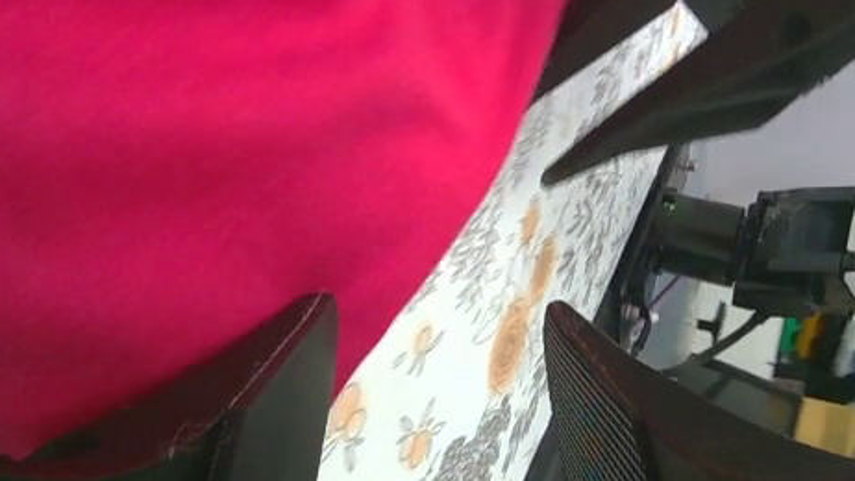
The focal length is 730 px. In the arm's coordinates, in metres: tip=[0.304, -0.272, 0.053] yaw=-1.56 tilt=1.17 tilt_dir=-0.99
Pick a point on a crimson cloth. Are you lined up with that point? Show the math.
Crimson cloth: at (210, 32)
Spot straight below the gripper: (353, 291)
Offset right in the picture ≈ -0.026 m
Offset up in the picture ≈ 0.056 m
Picture right, in the arm's axes = (cos(yaw), sin(yaw)) = (cos(-1.56), sin(-1.56)) = (0.011, -1.000)
Picture up, in the arm's axes = (-sin(yaw), cos(yaw)) = (1.000, 0.011)
Move = offset right × picture right + offset up × picture up = -0.026 × (0.011, -1.000) + 0.056 × (1.000, 0.011) = (0.056, 0.027) m
Target = tip + move = (0.304, -0.272) + (0.056, 0.027) = (0.360, -0.245) m
Length of the move = √(0.056² + 0.027²) = 0.062 m
Lined up (within 0.02 m)? 0.062 ≥ 0.02, so no
